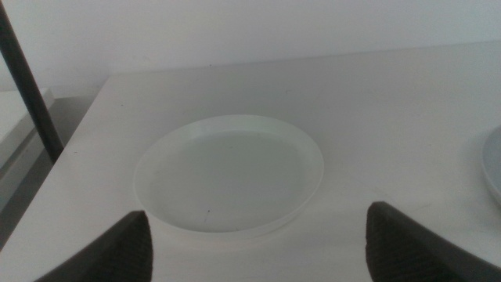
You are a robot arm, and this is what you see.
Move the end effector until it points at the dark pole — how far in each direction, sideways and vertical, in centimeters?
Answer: That's 24.7 centimetres left and 1.9 centimetres up.
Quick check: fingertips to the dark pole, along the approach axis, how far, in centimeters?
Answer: Roughly 27.5 centimetres ahead of the tips.
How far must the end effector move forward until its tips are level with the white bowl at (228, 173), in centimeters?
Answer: The white bowl at (228, 173): 23.0 centimetres.
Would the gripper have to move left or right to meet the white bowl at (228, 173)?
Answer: From what I can see, left.
